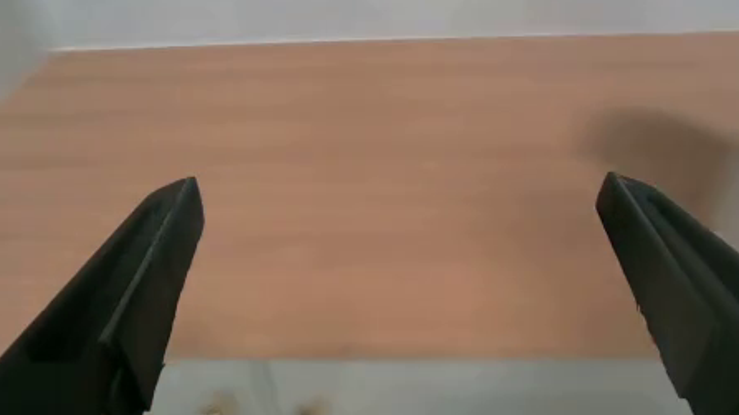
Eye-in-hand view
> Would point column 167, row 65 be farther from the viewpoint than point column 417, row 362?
Yes.
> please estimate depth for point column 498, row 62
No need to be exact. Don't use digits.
Seventy-five centimetres.
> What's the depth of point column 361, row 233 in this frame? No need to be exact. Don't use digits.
Forty-seven centimetres.
